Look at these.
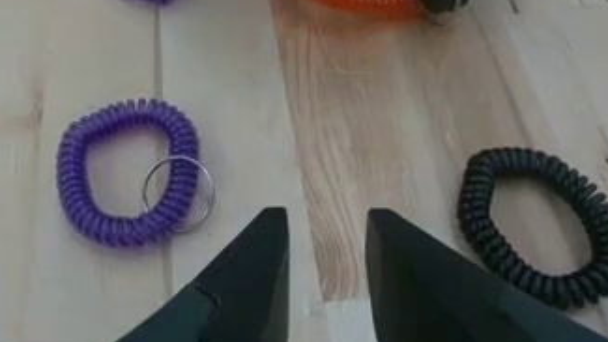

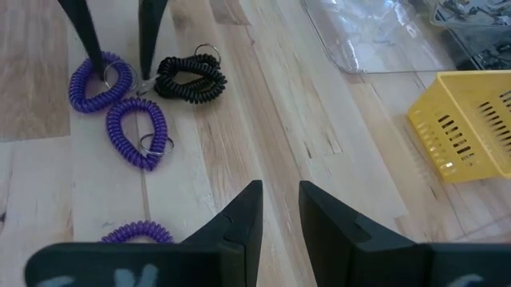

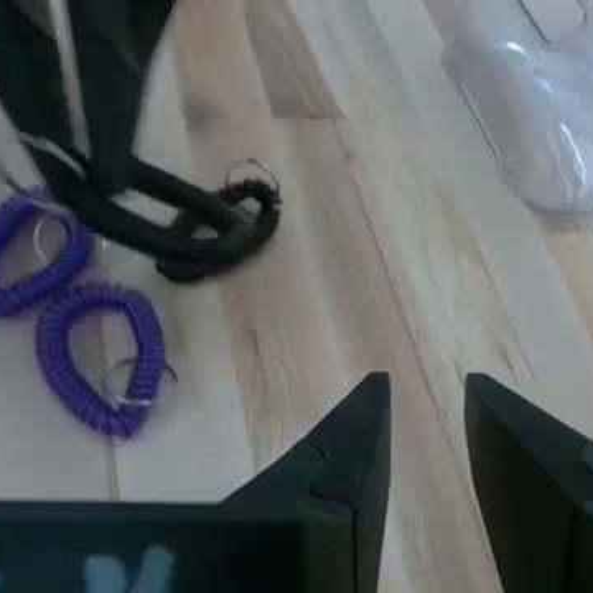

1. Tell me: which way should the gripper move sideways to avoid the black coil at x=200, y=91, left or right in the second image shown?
right
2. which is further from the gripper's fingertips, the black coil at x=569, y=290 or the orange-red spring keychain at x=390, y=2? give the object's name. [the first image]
orange-red spring keychain
